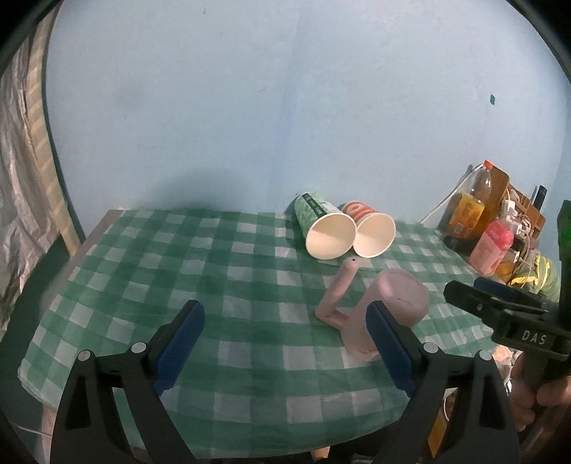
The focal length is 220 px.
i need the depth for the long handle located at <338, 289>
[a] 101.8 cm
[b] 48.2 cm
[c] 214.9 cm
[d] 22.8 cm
[d] 22.8 cm
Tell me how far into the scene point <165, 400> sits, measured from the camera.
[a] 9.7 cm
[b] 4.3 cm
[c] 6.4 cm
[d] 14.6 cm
[d] 14.6 cm
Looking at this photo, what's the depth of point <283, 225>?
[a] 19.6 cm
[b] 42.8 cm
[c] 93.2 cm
[b] 42.8 cm
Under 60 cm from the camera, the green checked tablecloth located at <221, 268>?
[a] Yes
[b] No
[a] Yes
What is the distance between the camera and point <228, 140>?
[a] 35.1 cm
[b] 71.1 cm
[a] 35.1 cm
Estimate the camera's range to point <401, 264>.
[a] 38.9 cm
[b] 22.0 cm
[a] 38.9 cm
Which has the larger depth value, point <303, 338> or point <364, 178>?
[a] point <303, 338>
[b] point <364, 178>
[b] point <364, 178>
